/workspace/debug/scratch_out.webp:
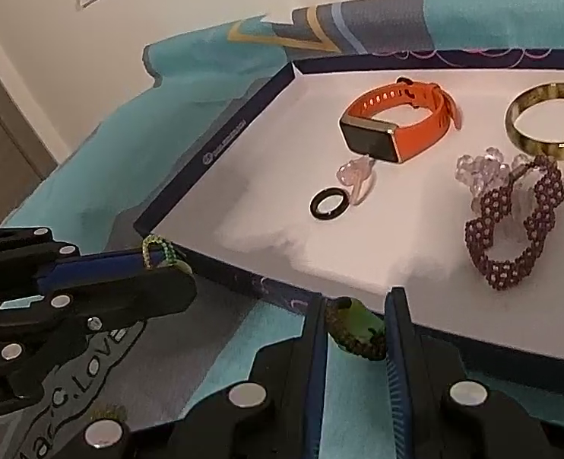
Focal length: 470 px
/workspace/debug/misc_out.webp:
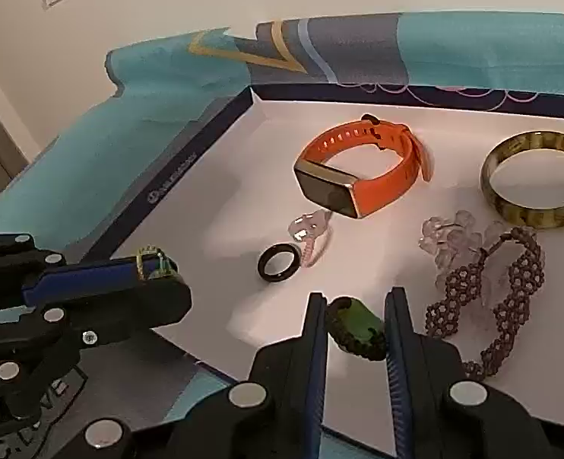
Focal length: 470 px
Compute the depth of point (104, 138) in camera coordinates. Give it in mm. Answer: 463 millimetres.
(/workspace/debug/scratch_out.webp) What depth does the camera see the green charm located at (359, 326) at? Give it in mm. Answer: 123 millimetres.
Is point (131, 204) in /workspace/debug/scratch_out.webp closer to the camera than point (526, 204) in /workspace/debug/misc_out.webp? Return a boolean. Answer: False
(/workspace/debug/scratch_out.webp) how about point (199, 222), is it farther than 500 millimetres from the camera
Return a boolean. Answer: False
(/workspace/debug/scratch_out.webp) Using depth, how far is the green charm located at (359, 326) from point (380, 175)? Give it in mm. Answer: 153 millimetres.
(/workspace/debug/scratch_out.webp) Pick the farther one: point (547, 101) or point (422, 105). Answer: Point (422, 105).
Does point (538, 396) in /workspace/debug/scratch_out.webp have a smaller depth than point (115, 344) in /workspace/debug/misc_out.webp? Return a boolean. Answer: True
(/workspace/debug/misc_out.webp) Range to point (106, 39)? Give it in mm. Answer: 597 millimetres.
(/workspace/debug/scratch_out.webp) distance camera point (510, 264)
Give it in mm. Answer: 175 millimetres.
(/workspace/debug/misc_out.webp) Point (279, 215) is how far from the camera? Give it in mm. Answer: 265 millimetres.
